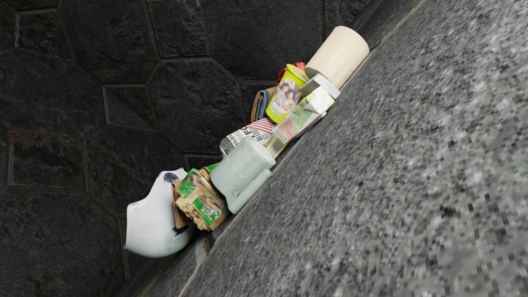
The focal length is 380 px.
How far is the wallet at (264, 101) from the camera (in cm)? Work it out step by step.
Endpoints: (277, 85), (252, 122)
True span: about 11.3 cm
Span in pixels = sqrt((277 - 252)^2 + (122 - 85)^2) = 45 px
Depth = focal length * true span / span in pixels = 380 * 11.3 / 45 = 95.4 cm
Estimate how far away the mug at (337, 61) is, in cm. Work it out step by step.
Endpoints: (349, 27), (310, 78)
True span: about 12.9 cm
Span in pixels = sqrt((349 - 310)^2 + (78 - 27)^2) = 64 px
Depth = focal length * true span / span in pixels = 380 * 12.9 / 64 = 76.6 cm
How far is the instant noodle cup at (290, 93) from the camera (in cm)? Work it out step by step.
Endpoints: (299, 68), (275, 122)
True span: about 13.8 cm
Span in pixels = sqrt((299 - 275)^2 + (122 - 68)^2) = 59 px
Depth = focal length * true span / span in pixels = 380 * 13.8 / 59 = 88.9 cm
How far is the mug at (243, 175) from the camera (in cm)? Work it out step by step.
Endpoints: (266, 148), (221, 194)
True span: about 12.0 cm
Span in pixels = sqrt((266 - 221)^2 + (194 - 148)^2) = 64 px
Depth = focal length * true span / span in pixels = 380 * 12.0 / 64 = 71.2 cm
